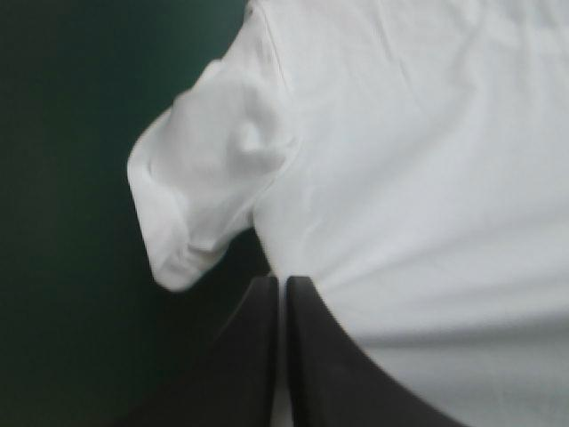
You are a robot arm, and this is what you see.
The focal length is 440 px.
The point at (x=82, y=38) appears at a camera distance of 328mm.
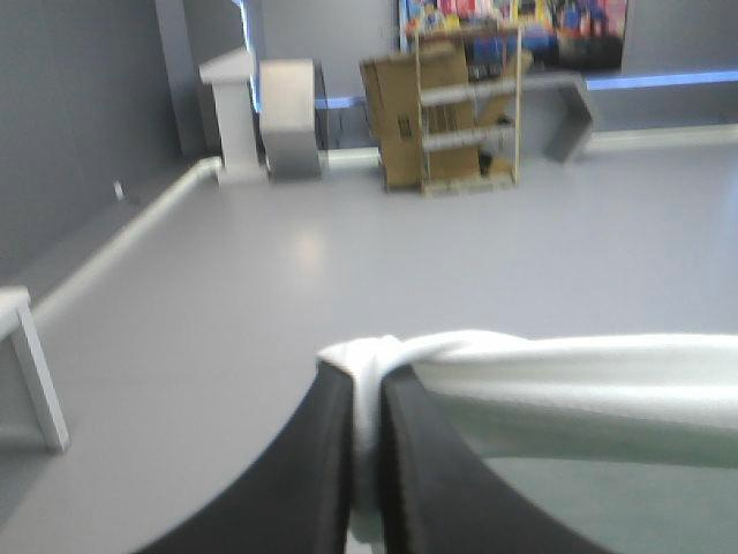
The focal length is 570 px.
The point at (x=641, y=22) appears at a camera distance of 5237mm.
